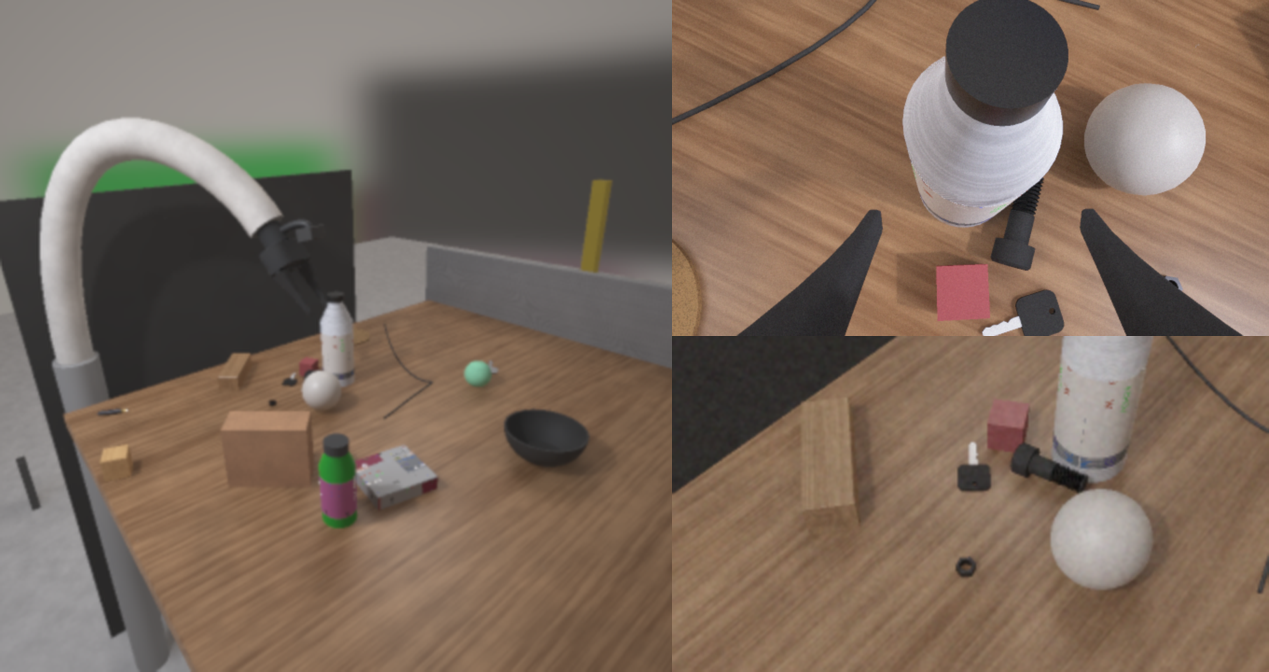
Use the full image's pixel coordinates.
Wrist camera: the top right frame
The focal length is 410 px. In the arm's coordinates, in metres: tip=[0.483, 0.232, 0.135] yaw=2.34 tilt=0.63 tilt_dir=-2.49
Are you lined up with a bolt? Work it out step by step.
Bolt: pixel (1018, 231)
Where the gripper would land if it went straight down: (958, 240)
Error right in the picture ≈ 0.034 m
Error up in the picture ≈ 0.005 m
Picture right, in the arm's axes = (cos(yaw), sin(yaw)) = (cos(2.34), sin(2.34)) = (-0.696, 0.718)
Picture up, in the arm's axes = (-sin(yaw), cos(yaw)) = (-0.718, -0.696)
Move = error right × picture right + error up × picture up = 0.034 × (-0.696, 0.718) + 0.005 × (-0.718, -0.696) = (-0.027, 0.021) m
Goal = tip + move = (0.483, 0.232) + (-0.027, 0.021) = (0.456, 0.253) m
Length of the move = √((-0.027)² + 0.021²) = 0.034 m
Lined up (within 0.02 m)? 0.034 ≥ 0.02, so no
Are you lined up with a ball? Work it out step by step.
Ball: pixel (1144, 139)
Where the gripper would land if it went straight down: (958, 240)
Error right in the picture ≈ 0.094 m
Error up in the picture ≈ 0.050 m
Picture right, in the arm's axes = (cos(yaw), sin(yaw)) = (cos(2.34), sin(2.34)) = (-0.696, 0.718)
Picture up, in the arm's axes = (-sin(yaw), cos(yaw)) = (-0.718, -0.696)
Move = error right × picture right + error up × picture up = 0.094 × (-0.696, 0.718) + 0.050 × (-0.718, -0.696) = (-0.101, 0.033) m
Goal = tip + move = (0.483, 0.232) + (-0.101, 0.033) = (0.382, 0.265) m
Length of the move = √((-0.101)² + 0.033²) = 0.106 m
Lined up (within 0.02 m)? 0.106 ≥ 0.02, so no
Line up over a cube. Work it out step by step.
Cube: pixel (962, 292)
Where the gripper would land if it went straight down: (958, 240)
Error right in the picture ≈ 0.001 m
Error up in the picture ≈ -0.029 m
Picture right, in the arm's axes = (cos(yaw), sin(yaw)) = (cos(2.34), sin(2.34)) = (-0.696, 0.718)
Picture up, in the arm's axes = (-sin(yaw), cos(yaw)) = (-0.718, -0.696)
Move = error right × picture right + error up × picture up = 0.001 × (-0.696, 0.718) + (-0.029) × (-0.718, -0.696) = (0.020, 0.021) m
Goal = tip + move = (0.483, 0.232) + (0.020, 0.021) = (0.503, 0.253) m
Length of the move = √(0.020² + 0.021²) = 0.029 m
Already lined up (within 0.02 m)? 0.029 ≥ 0.02, so no
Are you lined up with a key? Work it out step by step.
Key: pixel (1032, 317)
Where the gripper would land if it went straight down: (958, 240)
Error right in the picture ≈ 0.044 m
Error up in the picture ≈ -0.045 m
Picture right, in the arm's axes = (cos(yaw), sin(yaw)) = (cos(2.34), sin(2.34)) = (-0.696, 0.718)
Picture up, in the arm's axes = (-sin(yaw), cos(yaw)) = (-0.718, -0.696)
Move = error right × picture right + error up × picture up = 0.044 × (-0.696, 0.718) + (-0.045) × (-0.718, -0.696) = (0.002, 0.063) m
Goal = tip + move = (0.483, 0.232) + (0.002, 0.063) = (0.485, 0.295) m
Length of the move = √(0.002² + 0.063²) = 0.063 m
Lined up (within 0.02 m)? 0.063 ≥ 0.02, so no
